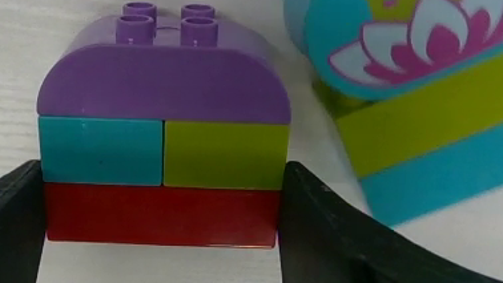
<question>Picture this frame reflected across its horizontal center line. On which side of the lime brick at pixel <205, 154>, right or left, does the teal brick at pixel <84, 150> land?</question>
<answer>left</answer>
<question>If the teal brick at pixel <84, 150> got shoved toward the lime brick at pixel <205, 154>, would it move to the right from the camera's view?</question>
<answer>yes</answer>
